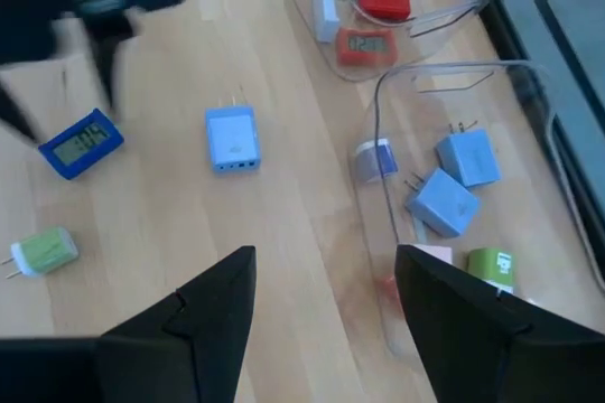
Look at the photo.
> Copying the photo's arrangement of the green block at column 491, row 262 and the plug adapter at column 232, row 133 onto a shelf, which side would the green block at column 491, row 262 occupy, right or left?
Right
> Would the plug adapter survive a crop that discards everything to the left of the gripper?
No
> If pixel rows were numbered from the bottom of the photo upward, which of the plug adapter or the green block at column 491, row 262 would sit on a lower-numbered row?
The green block
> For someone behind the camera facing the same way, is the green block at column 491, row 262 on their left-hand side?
No
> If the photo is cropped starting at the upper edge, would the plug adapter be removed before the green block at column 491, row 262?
Yes
